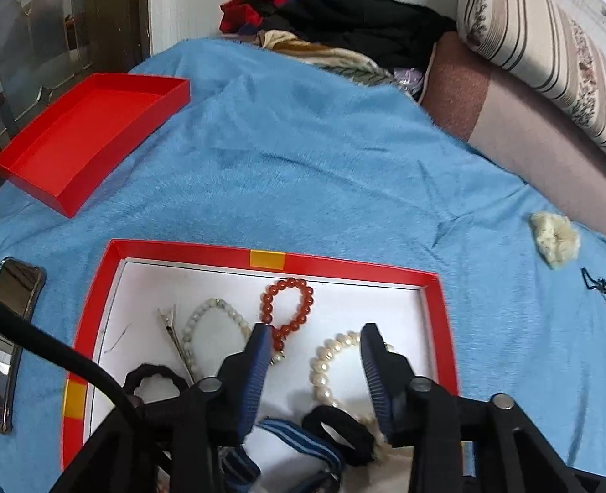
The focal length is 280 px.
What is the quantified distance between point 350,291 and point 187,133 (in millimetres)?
262

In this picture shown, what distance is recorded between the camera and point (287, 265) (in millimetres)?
203

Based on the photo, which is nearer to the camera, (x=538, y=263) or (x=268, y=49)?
(x=538, y=263)

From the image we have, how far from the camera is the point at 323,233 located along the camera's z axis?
0.246 meters

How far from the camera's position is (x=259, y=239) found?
22.9 cm

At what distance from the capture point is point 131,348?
0.525ft

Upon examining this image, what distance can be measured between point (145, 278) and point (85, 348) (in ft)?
0.240

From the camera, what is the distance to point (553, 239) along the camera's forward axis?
0.288 m

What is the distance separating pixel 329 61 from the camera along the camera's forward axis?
1.374 ft

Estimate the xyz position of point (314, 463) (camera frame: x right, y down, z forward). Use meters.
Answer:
(0.005, 0.137, 0.139)

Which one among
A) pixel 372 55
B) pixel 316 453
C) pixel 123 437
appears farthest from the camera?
pixel 372 55

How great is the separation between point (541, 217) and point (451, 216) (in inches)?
7.06

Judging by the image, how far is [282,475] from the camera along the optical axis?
132 mm

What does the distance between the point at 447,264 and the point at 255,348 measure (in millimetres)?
228

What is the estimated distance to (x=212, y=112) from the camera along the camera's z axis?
325 millimetres

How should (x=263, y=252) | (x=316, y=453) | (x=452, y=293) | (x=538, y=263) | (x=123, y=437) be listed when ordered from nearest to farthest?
(x=123, y=437)
(x=316, y=453)
(x=263, y=252)
(x=452, y=293)
(x=538, y=263)

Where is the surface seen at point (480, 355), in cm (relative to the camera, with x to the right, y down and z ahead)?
(16.1, 9.8, 20.4)

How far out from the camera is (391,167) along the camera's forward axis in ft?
1.029

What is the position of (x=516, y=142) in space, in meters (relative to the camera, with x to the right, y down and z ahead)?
(0.409, -0.208, 0.400)

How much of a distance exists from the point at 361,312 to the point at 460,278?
123mm

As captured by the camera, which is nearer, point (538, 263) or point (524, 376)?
point (524, 376)

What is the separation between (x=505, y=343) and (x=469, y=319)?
0.053 meters

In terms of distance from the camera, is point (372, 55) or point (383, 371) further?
point (372, 55)
